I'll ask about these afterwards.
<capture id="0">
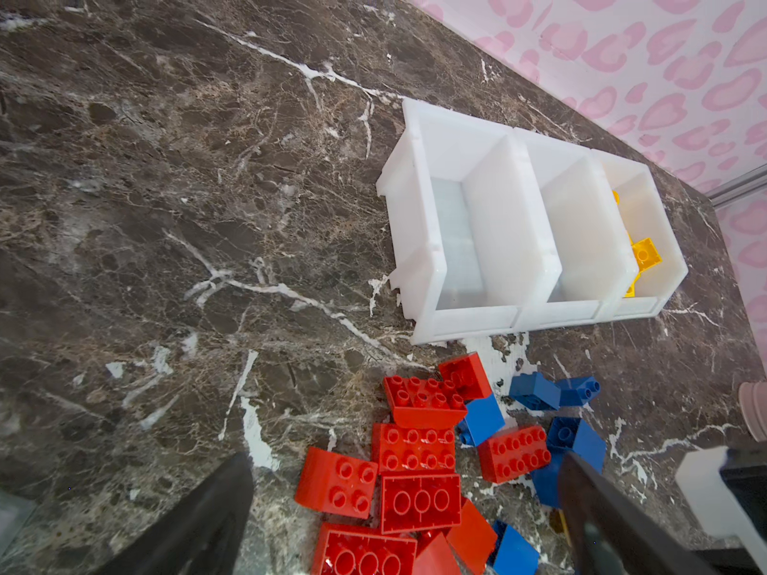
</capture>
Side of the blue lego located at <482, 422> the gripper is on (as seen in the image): left
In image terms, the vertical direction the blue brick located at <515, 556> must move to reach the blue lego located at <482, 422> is up.
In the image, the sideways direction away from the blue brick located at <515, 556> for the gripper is left.
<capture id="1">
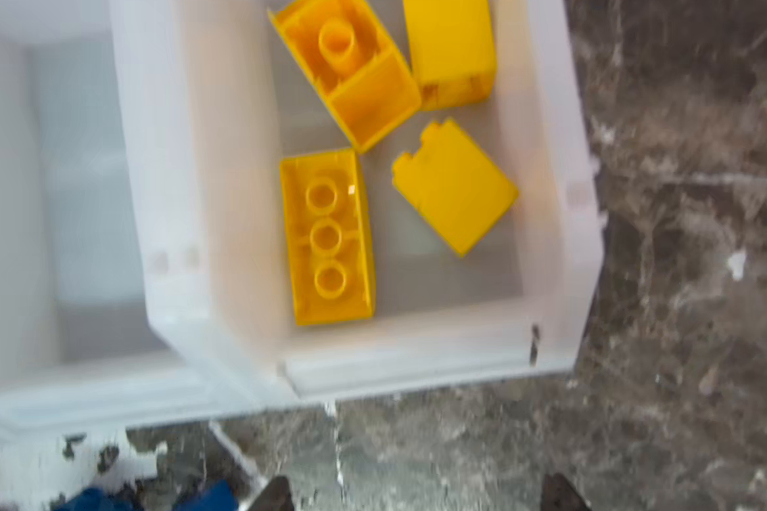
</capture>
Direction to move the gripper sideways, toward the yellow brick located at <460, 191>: right.
